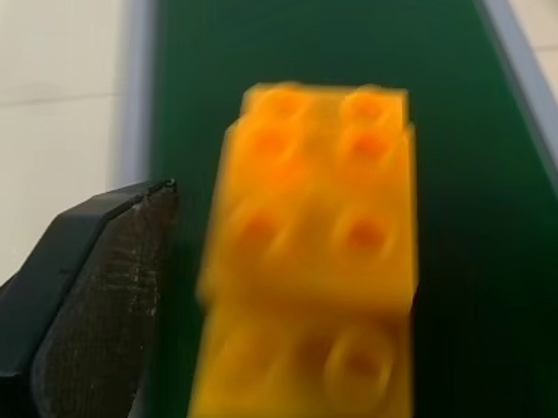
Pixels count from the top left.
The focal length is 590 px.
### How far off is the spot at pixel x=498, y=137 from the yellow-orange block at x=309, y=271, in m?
0.054 meters

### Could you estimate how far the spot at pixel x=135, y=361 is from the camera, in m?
0.086 meters

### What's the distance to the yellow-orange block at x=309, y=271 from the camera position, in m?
0.087 meters

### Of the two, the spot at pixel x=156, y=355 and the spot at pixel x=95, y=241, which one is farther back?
The spot at pixel x=156, y=355

